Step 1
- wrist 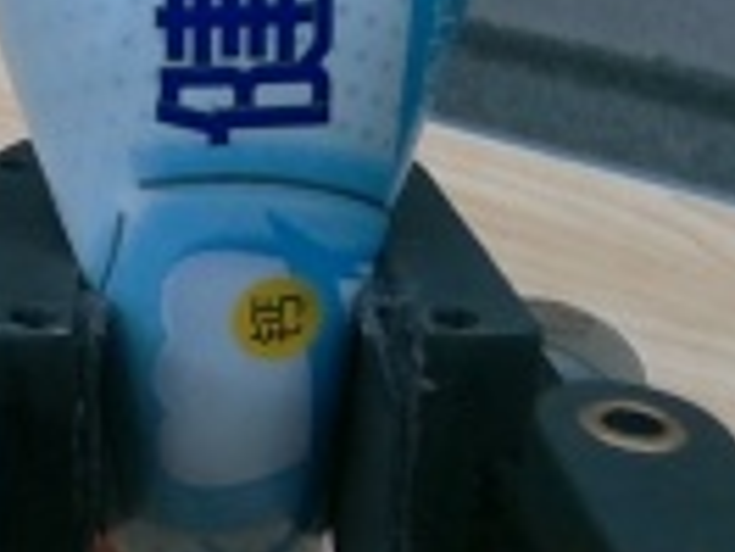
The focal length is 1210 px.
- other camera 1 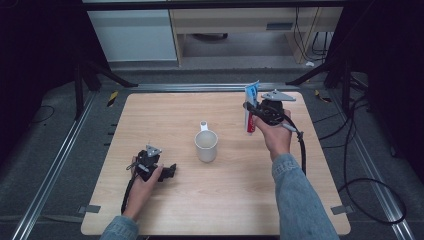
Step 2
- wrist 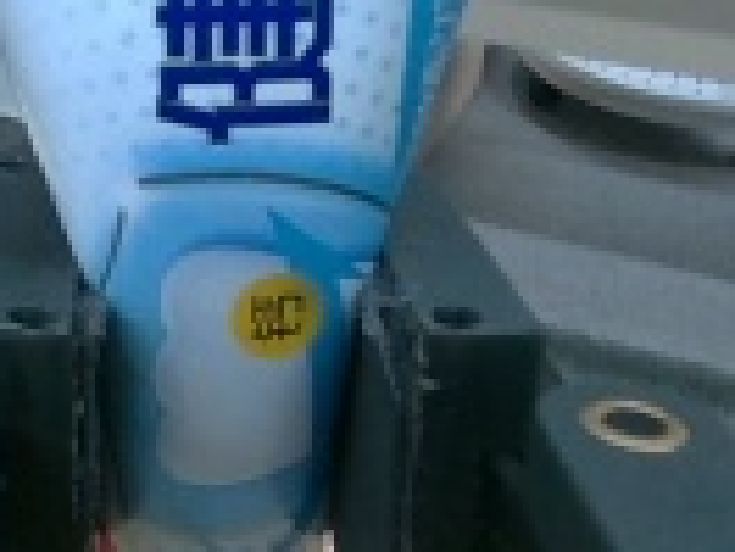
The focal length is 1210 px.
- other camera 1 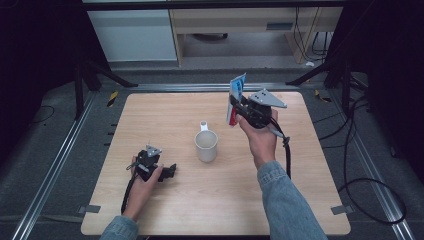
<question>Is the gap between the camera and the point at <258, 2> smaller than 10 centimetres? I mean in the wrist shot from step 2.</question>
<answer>yes</answer>
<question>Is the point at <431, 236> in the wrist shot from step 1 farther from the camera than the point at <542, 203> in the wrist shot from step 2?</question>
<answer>no</answer>
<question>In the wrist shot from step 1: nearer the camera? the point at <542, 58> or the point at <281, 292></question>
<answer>the point at <281, 292></answer>
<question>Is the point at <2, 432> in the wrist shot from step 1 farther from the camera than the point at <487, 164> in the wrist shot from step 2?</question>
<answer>no</answer>
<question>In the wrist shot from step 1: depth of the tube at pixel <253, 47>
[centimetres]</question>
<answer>7.4 centimetres</answer>
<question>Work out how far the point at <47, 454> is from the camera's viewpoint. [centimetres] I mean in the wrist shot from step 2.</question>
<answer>7.6 centimetres</answer>
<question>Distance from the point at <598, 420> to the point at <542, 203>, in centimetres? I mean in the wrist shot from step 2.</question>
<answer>170.9 centimetres</answer>
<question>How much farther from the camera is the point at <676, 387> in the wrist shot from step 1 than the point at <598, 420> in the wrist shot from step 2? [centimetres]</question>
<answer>26.2 centimetres</answer>
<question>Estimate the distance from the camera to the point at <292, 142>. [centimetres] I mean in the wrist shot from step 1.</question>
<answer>7.7 centimetres</answer>
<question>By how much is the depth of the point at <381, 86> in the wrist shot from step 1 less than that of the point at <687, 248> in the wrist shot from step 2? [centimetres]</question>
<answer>162.8 centimetres</answer>
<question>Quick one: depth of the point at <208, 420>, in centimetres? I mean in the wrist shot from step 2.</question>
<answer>8.5 centimetres</answer>
